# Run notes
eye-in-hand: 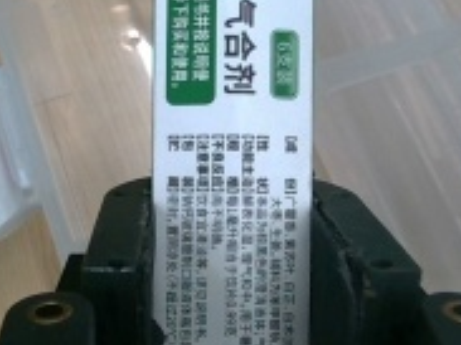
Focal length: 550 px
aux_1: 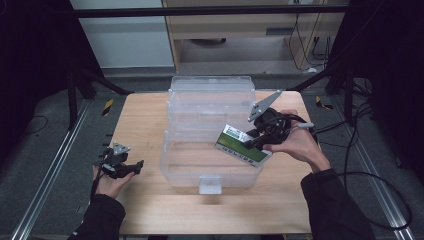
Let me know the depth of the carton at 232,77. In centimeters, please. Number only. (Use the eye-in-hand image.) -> 9.8
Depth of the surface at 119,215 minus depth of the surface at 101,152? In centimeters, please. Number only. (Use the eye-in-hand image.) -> -24.0
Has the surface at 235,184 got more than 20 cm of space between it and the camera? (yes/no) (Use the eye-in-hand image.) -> no
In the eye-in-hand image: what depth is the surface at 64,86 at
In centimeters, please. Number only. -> 34.1
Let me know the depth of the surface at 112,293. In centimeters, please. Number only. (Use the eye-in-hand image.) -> 7.3
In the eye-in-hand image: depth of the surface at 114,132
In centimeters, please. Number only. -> 33.4
